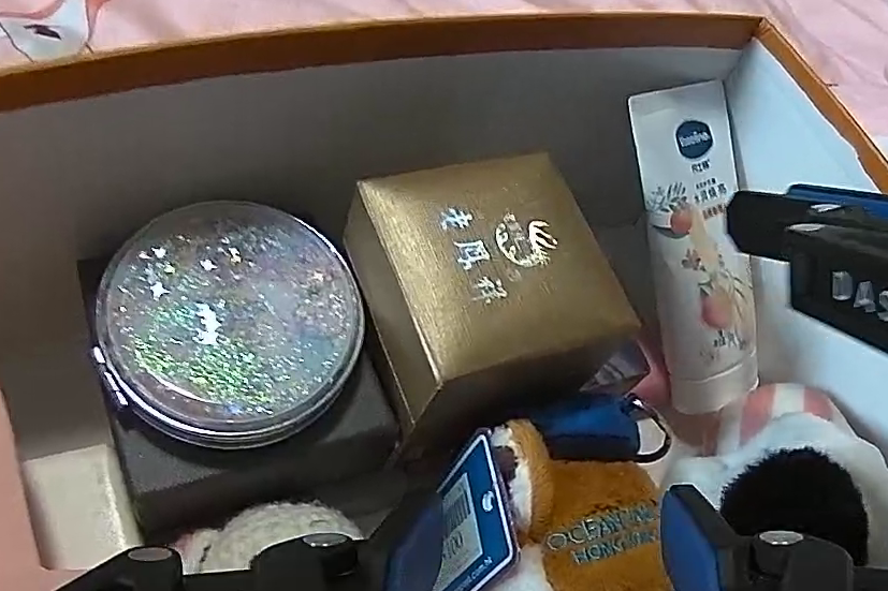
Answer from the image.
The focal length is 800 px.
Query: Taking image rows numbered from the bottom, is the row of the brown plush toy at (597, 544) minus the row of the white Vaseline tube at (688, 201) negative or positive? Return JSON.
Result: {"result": "negative"}
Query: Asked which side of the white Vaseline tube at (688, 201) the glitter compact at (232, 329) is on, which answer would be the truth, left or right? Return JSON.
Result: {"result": "left"}
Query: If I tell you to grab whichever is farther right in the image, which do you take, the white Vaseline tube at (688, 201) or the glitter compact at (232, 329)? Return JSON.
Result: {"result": "the white Vaseline tube"}
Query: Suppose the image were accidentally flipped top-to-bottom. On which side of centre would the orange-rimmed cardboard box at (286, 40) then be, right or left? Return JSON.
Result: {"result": "left"}
